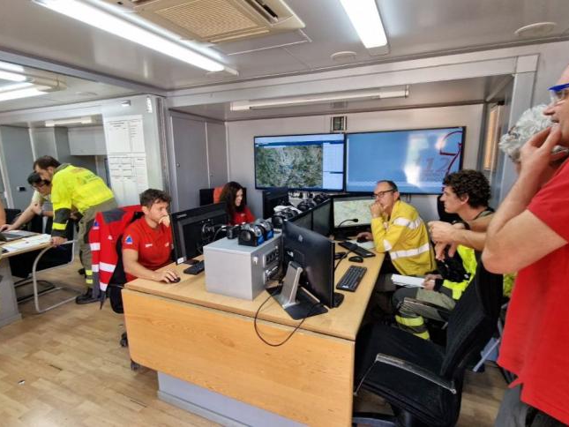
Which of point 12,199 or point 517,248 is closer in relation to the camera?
point 517,248

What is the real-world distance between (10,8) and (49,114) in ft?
10.9

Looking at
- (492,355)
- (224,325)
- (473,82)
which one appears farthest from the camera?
(473,82)

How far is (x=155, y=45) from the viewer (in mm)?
2177

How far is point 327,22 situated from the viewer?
191 centimetres

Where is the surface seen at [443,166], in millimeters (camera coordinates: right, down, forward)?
(1936, -577, 3622)

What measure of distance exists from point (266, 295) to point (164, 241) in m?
1.15

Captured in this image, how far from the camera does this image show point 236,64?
270 centimetres

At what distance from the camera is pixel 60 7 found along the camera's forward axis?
63.3 inches

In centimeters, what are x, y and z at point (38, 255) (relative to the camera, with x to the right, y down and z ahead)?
(-260, 44, 303)

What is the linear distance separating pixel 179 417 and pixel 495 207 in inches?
121

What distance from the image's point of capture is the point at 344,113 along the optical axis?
4.00m

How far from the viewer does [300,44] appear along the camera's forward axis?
225 centimetres

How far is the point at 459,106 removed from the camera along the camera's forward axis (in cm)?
353

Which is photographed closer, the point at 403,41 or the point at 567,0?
the point at 567,0

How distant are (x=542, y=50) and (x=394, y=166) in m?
1.77

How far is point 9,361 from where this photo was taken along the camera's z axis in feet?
7.50

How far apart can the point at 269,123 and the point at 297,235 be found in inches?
131

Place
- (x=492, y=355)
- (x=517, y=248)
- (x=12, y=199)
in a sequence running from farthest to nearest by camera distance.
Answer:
1. (x=12, y=199)
2. (x=492, y=355)
3. (x=517, y=248)

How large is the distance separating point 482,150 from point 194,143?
366cm

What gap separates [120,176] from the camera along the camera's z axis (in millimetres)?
3878

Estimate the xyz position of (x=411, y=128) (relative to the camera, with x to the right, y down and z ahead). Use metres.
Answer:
(1.60, -1.07, 3.73)

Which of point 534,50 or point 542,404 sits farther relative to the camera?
point 534,50
